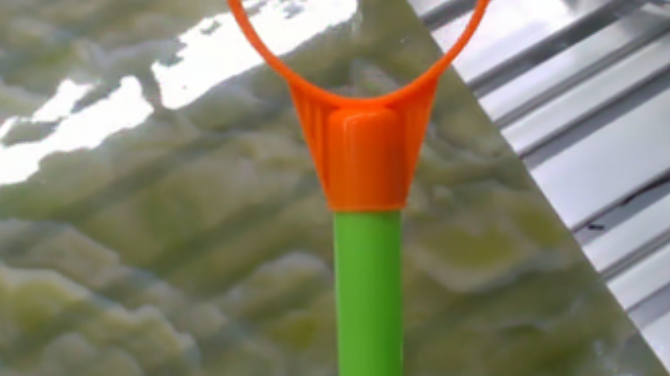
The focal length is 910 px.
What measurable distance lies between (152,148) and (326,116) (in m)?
0.257

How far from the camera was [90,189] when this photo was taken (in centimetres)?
39.3

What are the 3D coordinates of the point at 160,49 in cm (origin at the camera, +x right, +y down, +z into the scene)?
(-7.8, -6.2, 41.5)

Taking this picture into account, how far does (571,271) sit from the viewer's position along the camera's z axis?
0.371m

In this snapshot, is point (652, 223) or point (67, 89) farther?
point (67, 89)

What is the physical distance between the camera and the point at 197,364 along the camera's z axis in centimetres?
36.5

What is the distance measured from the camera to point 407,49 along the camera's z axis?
16.13 inches

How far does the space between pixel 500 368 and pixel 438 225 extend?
0.209 ft

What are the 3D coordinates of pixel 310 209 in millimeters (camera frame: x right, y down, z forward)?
(-10, 9, 385)

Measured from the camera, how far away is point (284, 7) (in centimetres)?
42.0

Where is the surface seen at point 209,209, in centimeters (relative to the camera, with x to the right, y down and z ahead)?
(-5.3, 0.9, 38.7)

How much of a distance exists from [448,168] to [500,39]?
69 mm

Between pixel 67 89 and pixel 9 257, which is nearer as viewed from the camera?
pixel 9 257

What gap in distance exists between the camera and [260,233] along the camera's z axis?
0.383 meters

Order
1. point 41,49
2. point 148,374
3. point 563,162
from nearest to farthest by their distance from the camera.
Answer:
point 148,374 < point 563,162 < point 41,49

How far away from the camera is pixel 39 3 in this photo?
16.74 inches

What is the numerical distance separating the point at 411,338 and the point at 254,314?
64mm

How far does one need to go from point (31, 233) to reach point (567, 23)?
25.2cm

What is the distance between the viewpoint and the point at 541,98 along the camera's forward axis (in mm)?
400

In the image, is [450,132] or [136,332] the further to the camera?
[450,132]

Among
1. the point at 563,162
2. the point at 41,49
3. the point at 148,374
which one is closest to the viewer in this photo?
the point at 148,374

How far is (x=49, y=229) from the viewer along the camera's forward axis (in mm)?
388

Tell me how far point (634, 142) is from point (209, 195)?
0.185 m
